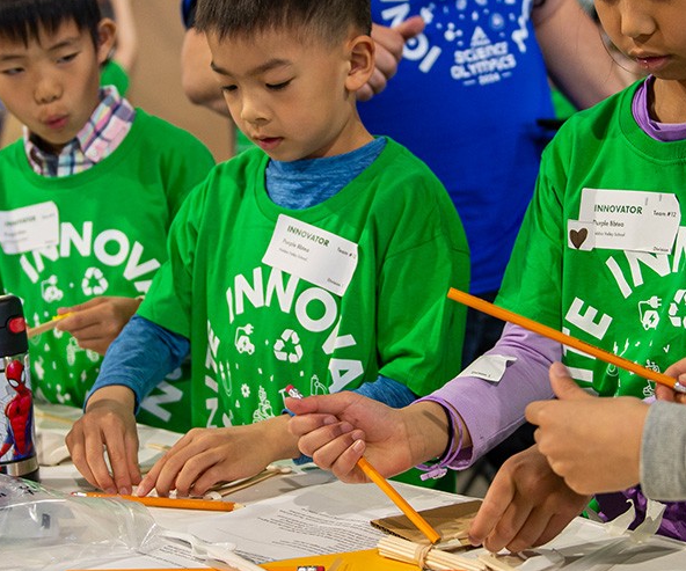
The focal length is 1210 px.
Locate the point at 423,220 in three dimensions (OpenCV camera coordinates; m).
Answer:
(0.11, -0.09, 1.63)

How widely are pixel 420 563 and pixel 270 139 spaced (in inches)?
27.3

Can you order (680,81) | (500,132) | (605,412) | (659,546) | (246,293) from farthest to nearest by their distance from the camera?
(500,132)
(246,293)
(680,81)
(659,546)
(605,412)

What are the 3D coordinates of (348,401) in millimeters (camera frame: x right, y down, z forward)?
(6, 125, 1319)

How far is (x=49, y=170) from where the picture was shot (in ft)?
6.92

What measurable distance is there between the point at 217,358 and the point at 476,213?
54cm

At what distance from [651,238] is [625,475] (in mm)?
509

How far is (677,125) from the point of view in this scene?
1.41 meters

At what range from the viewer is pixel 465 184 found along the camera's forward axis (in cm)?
204

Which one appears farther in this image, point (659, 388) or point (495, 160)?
point (495, 160)

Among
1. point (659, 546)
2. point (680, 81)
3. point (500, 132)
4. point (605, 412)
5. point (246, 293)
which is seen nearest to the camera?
point (605, 412)

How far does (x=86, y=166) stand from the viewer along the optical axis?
6.84 feet

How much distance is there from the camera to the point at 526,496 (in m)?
1.15

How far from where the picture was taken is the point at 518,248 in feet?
5.08

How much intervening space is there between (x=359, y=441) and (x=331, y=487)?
7.9 inches

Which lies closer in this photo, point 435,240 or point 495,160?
point 435,240

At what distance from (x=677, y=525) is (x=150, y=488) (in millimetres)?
606

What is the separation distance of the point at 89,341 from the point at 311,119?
0.51m

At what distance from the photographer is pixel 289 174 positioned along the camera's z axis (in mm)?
1715

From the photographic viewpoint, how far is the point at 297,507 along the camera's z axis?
1.40 m

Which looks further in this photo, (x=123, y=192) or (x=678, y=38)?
(x=123, y=192)

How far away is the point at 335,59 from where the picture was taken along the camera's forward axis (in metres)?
1.66

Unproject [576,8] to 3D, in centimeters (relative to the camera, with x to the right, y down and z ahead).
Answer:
(43, -51, 222)
